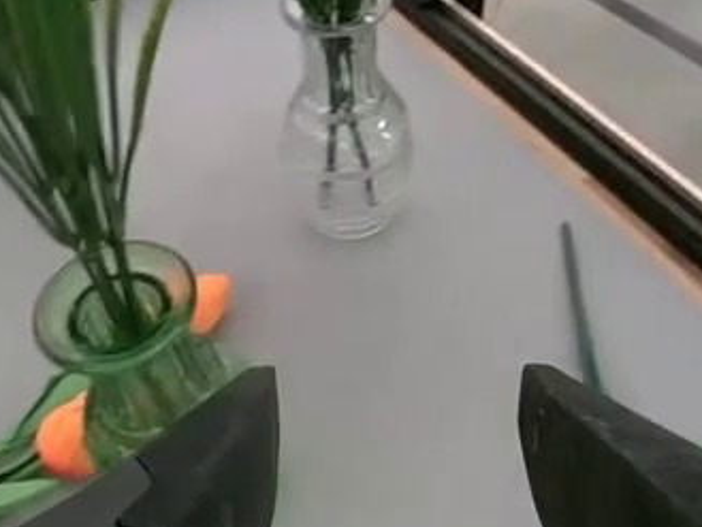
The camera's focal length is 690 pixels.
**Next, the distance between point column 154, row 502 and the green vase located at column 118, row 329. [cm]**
15.3 cm.

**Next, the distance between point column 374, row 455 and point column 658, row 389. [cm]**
14.0 cm.

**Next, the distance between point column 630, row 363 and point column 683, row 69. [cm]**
199.3 cm.

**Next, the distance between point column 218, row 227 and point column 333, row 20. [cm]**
15.2 cm.

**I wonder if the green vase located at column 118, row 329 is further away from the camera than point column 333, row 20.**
Nope.

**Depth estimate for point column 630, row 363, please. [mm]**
342 mm.

